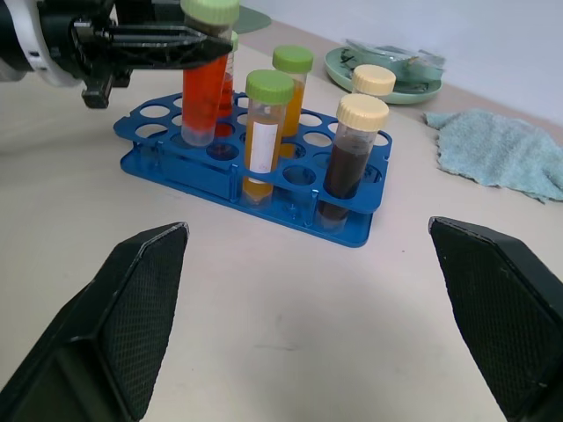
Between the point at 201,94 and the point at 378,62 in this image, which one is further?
the point at 378,62

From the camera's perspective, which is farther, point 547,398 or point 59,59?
point 59,59

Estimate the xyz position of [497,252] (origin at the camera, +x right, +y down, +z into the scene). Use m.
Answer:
(0.048, 0.010, 0.073)

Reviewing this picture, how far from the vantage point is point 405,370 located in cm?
22.6

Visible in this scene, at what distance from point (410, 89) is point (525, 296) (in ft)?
1.706

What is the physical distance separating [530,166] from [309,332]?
0.338 meters

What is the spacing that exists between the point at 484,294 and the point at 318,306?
0.610ft

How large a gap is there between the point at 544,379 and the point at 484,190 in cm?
38.2

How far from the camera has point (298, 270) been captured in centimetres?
27.7

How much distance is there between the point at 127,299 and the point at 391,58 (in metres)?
0.534

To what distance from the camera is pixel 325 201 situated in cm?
27.3

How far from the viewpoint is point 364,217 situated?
1.051 ft

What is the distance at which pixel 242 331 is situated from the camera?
232 millimetres

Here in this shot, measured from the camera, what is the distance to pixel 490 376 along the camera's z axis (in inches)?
2.91

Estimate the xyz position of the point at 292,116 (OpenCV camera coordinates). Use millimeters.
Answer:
(16, -85, 323)

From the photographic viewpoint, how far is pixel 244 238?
11.60 inches

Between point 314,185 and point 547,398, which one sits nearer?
point 547,398

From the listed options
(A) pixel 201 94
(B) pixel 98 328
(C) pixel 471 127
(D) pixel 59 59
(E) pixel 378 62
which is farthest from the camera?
(E) pixel 378 62

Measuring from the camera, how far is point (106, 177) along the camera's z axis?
1.073ft

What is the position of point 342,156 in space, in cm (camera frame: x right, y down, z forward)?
(4.9, -3.8, 25.1)

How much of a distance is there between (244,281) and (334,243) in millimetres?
88

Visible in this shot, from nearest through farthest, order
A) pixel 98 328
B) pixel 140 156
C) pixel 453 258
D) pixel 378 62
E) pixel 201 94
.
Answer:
pixel 98 328
pixel 453 258
pixel 201 94
pixel 140 156
pixel 378 62

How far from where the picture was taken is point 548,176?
15.43 inches
